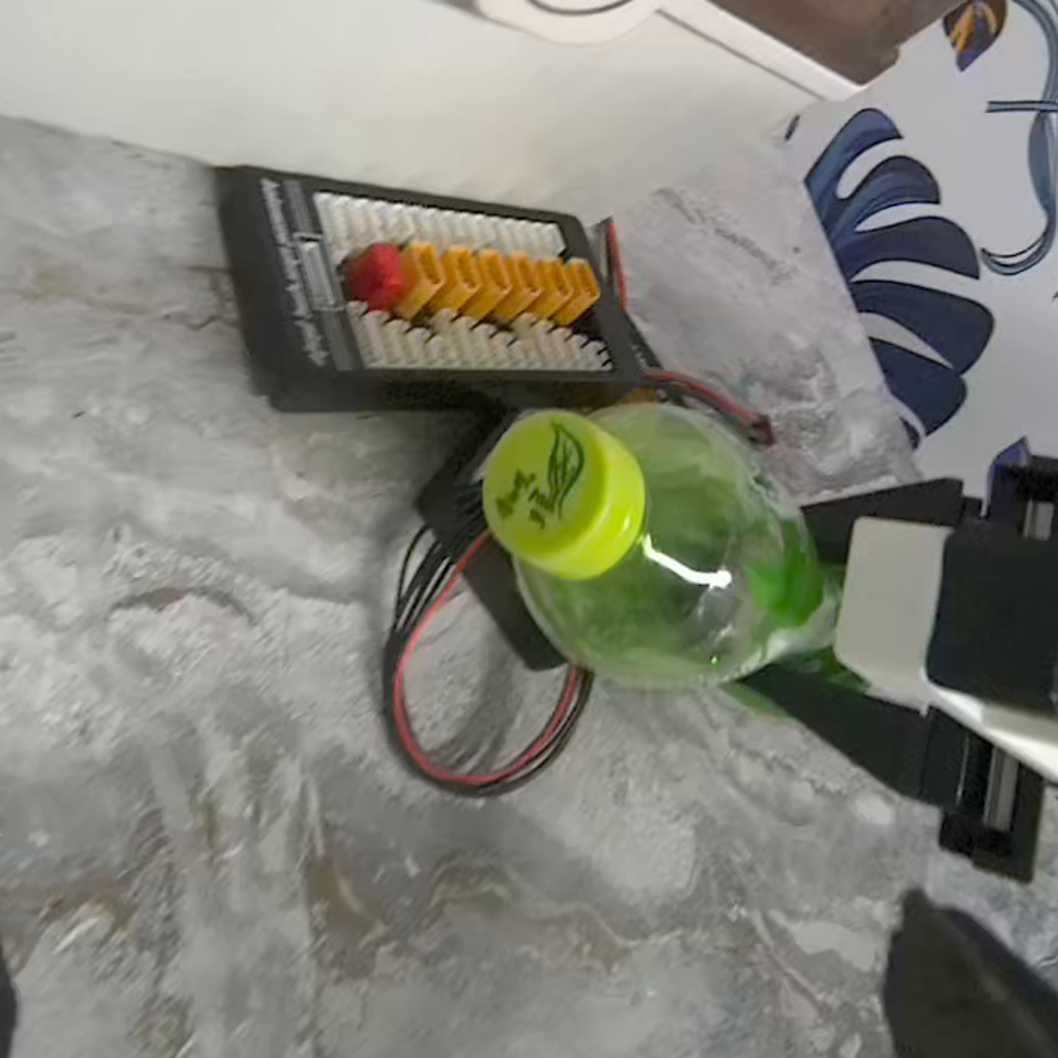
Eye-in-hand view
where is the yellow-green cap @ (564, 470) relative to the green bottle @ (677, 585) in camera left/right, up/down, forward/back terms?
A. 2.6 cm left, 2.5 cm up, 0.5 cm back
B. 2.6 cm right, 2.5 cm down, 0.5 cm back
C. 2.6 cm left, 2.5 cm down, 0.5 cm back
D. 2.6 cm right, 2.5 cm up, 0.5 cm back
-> A
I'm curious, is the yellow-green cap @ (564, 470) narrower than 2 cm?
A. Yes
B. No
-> B
